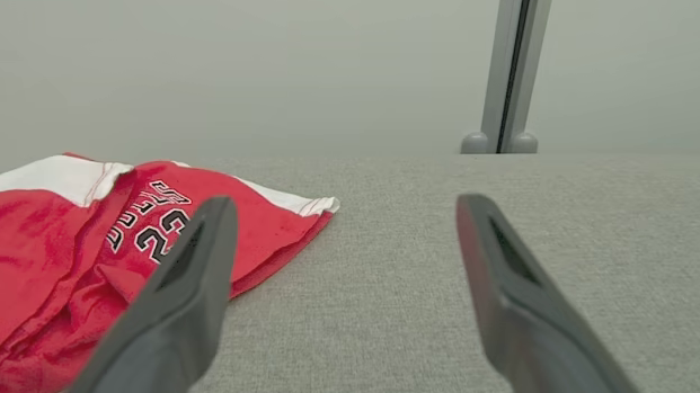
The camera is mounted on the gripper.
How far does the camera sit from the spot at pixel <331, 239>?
It's about 36.3 cm away.
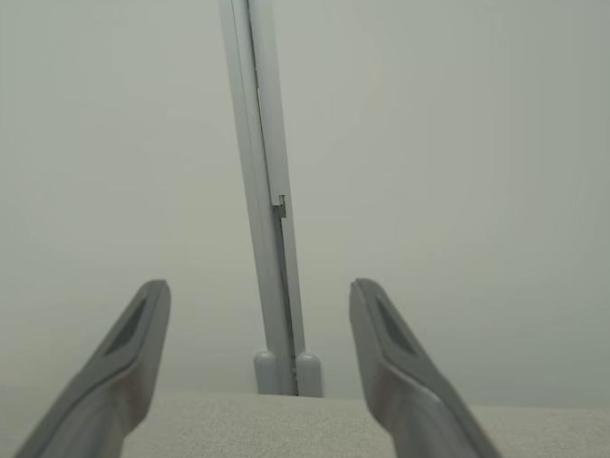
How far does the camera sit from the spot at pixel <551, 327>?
It's about 66.4 cm away.
